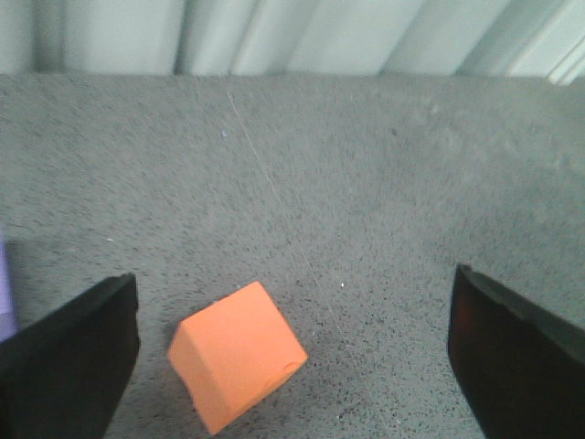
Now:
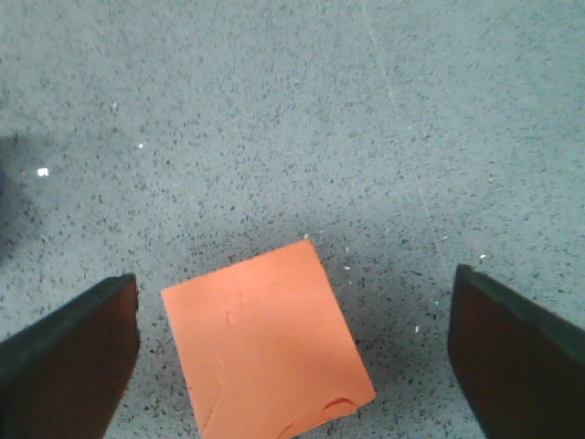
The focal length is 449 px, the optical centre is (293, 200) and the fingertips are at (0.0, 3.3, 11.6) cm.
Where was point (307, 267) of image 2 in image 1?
[260, 295]
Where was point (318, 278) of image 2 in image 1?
[267, 300]
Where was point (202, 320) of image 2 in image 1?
[209, 333]
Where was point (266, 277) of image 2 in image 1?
[237, 305]
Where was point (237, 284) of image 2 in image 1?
[223, 312]
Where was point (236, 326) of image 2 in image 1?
[227, 335]
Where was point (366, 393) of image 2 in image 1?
[303, 356]
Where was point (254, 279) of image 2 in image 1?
[231, 307]
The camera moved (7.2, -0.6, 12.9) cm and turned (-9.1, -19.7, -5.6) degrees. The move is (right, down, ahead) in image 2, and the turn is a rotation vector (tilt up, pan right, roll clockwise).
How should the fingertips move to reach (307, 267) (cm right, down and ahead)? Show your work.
Match in image 1: (260, 295)
Lens distortion: small
With the camera's turn undone = (260, 295) rotated by (9.1, 19.7, 5.6) degrees = (411, 228)
Disparity in x = 411 - 307 = 104 px
Pixels from centre = 411 - 293 = 118 px
Depth = (focal length · move right - pixels from centre · move ahead) / disparity = (449 · 7.2 - 118 · 12.9) / 104 = (3232.8 - 1522.2) / 104 = 1710.6 / 104 = 16.4 cm
Right of the camera = (x - centre x) · depth / focal length = (307 - 293) · 16.4 / 449 = 0.5 cm
Down from the camera = (y - centre y) · depth / focal length = (267 - 200) · 16.4 / 449 = 2.4 cm
From the fingertips = (right, down, depth) - fingertips = (0.5, 2.4, 16.4) - (0.0, 3.3, 11.6) = (0.5, -0.9, 4.8) cm
Between the fingers? no
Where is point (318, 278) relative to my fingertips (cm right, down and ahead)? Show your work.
Match in image 1: (267, 300)
Lens distortion: small
With the camera's turn undone = (267, 300) rotated by (9.1, 19.7, 5.6) degrees = (417, 234)
Disparity in x = 417 - 318 = 99 px
Pixels from centre = 417 - 293 = 124 px
Depth = (focal length · move right - pixels from centre · move ahead) / disparity = (449 · 7.2 - 124 · 12.9) / 99 = (3232.8 - 1599.6) / 99 = 1633.2 / 99 = 16.5 cm
Right of the camera = (x - centre x) · depth / focal length = (318 - 293) · 16.5 / 449 = 0.9 cm
Down from the camera = (y - centre y) · depth / focal length = (278 - 200) · 16.5 / 449 = 2.9 cm
From the fingertips = (right, down, depth) - fingertips = (0.9, 2.9, 16.5) - (0.0, 3.3, 11.6) = (0.9, -0.4, 4.9) cm
Between the fingers? no
